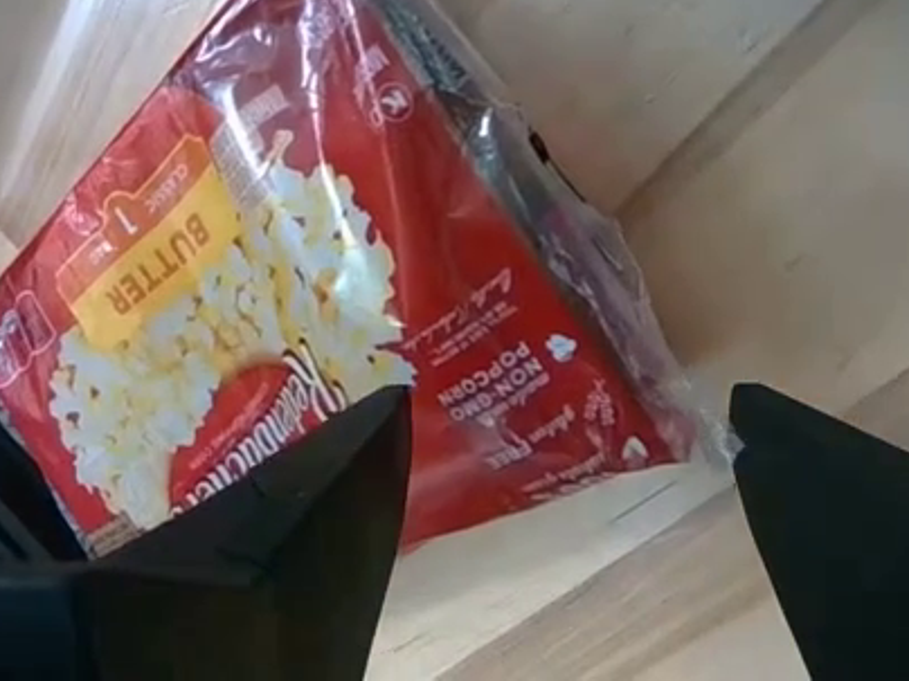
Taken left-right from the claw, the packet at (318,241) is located 4 centimetres to the left.
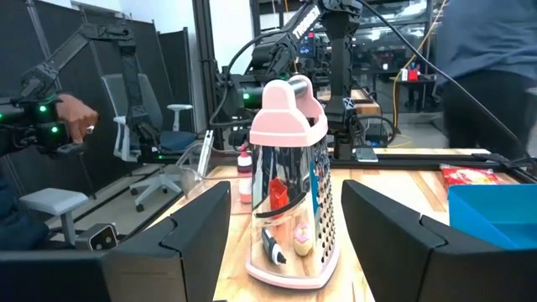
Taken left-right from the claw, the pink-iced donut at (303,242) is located 3 centimetres to the right.
